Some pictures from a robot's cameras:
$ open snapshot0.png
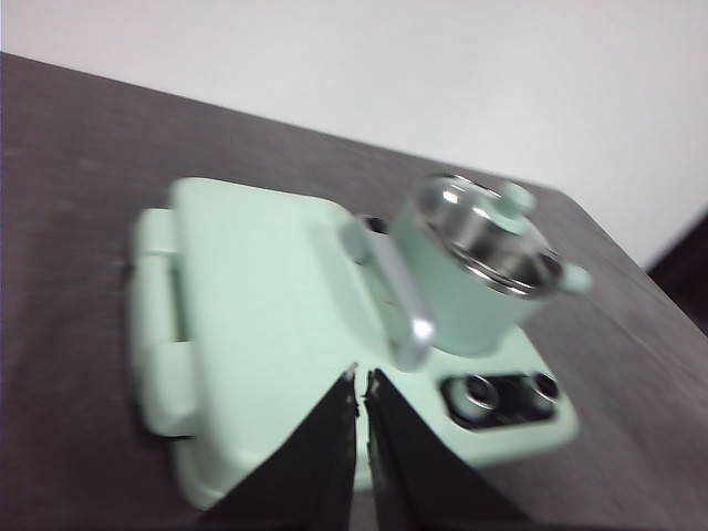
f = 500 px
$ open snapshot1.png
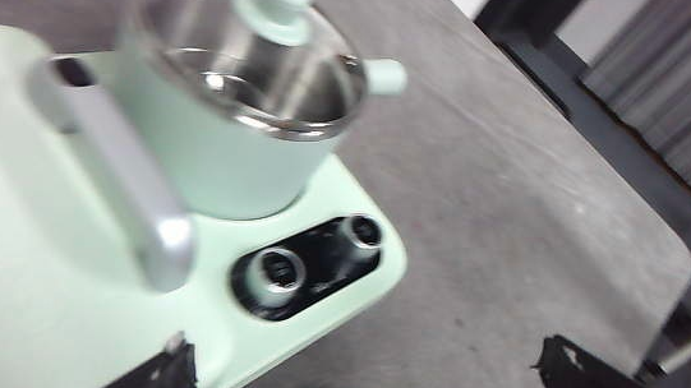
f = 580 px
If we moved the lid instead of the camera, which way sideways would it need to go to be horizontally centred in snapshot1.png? right
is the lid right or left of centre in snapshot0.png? right
